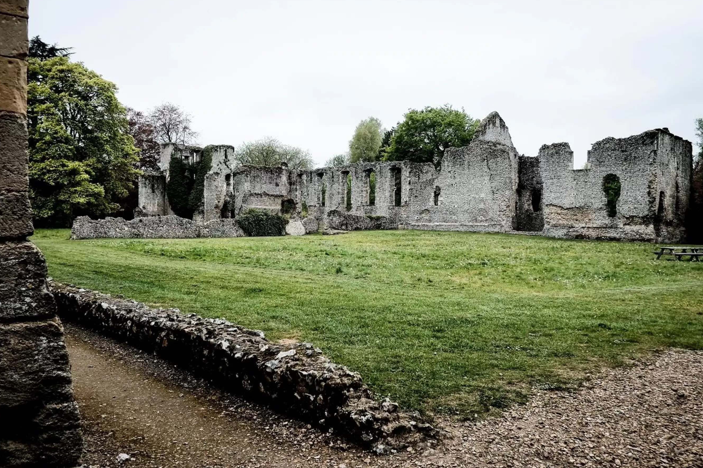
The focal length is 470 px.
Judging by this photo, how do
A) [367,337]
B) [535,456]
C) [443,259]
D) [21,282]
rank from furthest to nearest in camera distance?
[443,259]
[367,337]
[535,456]
[21,282]

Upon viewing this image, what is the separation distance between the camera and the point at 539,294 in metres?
12.0

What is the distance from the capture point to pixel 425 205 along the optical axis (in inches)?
1586

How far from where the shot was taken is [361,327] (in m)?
8.10

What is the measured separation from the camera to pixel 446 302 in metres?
10.5

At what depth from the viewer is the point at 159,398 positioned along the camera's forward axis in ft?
18.1

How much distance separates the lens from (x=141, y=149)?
47.0 meters

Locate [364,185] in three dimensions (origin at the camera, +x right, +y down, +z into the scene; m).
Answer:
(1.21, -4.65, 45.20)

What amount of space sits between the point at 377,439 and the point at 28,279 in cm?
312

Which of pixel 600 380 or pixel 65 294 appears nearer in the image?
pixel 600 380

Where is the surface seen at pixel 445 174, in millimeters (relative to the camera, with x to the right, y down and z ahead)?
(7528, -4776, 38364)

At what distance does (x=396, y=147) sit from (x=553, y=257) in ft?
128

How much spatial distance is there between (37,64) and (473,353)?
37.8 meters

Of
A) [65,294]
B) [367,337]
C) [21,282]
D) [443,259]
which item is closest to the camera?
[21,282]

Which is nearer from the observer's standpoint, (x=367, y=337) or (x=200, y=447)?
(x=200, y=447)

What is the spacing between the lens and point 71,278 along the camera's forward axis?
12647 mm

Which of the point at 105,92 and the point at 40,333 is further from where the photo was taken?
the point at 105,92

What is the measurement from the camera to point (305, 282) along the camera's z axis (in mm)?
12612

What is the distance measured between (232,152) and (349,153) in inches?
1243

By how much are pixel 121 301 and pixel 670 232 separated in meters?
32.9

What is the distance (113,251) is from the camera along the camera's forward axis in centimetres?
1994

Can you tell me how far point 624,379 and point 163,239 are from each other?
87.1 feet

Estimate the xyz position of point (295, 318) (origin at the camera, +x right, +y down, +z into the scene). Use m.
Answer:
(-1.01, 1.54, 8.53)
